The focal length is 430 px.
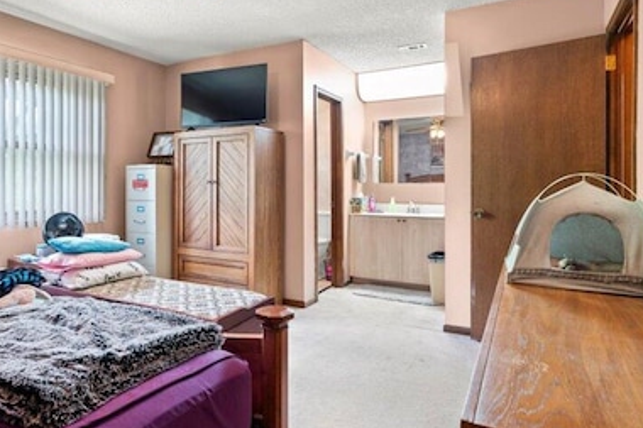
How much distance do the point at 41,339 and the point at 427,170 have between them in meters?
4.82

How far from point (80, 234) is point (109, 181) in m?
0.85

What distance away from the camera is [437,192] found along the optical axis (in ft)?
17.7

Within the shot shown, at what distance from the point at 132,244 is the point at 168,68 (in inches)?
82.2

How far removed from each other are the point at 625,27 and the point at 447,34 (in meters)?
1.17

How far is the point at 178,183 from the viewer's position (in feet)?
13.5

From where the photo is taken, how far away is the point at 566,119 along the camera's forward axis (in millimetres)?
2925

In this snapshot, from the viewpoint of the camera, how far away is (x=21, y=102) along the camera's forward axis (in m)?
3.04

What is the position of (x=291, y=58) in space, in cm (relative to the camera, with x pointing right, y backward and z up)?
(-32, -409, 153)

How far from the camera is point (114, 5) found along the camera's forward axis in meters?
2.98

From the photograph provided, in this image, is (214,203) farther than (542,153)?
Yes

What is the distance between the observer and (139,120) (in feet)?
14.2

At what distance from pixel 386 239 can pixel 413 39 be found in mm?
2157

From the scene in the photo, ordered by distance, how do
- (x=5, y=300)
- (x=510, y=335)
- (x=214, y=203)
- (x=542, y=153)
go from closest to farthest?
(x=510, y=335), (x=5, y=300), (x=542, y=153), (x=214, y=203)

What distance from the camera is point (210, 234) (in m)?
4.02

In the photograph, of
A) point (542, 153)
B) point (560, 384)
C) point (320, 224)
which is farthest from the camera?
point (320, 224)

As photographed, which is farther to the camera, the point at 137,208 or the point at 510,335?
the point at 137,208

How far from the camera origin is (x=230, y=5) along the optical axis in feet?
10.3

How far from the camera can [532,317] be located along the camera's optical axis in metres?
1.33

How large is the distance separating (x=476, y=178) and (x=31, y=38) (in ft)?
12.1

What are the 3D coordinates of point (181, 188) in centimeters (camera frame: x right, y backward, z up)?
(-143, -413, 26)

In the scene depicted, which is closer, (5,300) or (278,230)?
(5,300)

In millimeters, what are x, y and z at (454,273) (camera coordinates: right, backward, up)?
(1007, -3675, -451)
